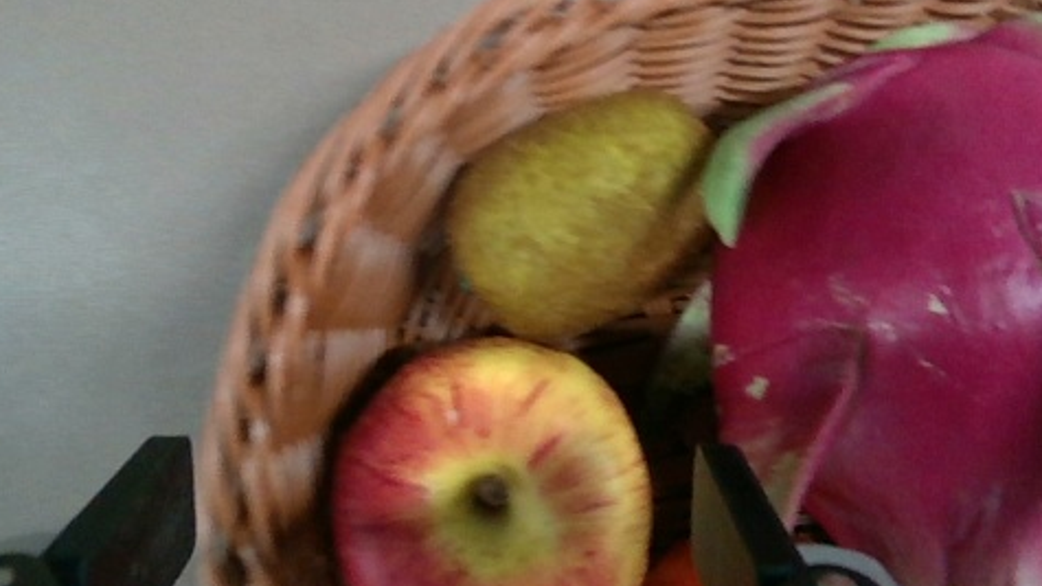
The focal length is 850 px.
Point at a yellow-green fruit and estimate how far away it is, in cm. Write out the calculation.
Position in the image: (575, 216)
Opposite edges: (465, 275), (704, 156)
Apparent span = sqrt((704 - 465)^2 + (275 - 156)^2) = 267 px
Real span: about 6.0 cm
Depth = focal length * real span / apparent span = 850 * 6.0 / 267 = 19.1 cm
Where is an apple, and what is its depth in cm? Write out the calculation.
Position in the image: (488, 475)
Opposite edges: (332, 511), (650, 511)
Apparent span = 650 - 332 = 318 px
Real span: about 6.6 cm
Depth = focal length * real span / apparent span = 850 * 6.6 / 318 = 17.6 cm
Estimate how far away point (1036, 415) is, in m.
0.147
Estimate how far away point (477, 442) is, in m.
0.174
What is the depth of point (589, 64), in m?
0.201
